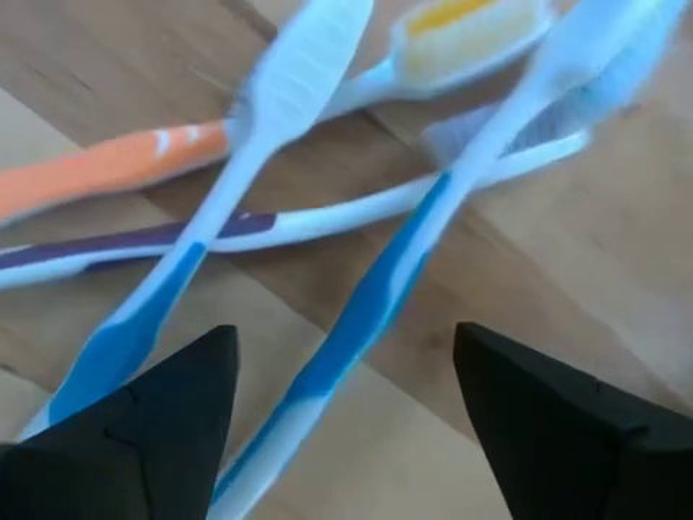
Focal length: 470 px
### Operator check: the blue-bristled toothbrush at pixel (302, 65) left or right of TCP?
Left for the blue-bristled toothbrush at pixel (302, 65).

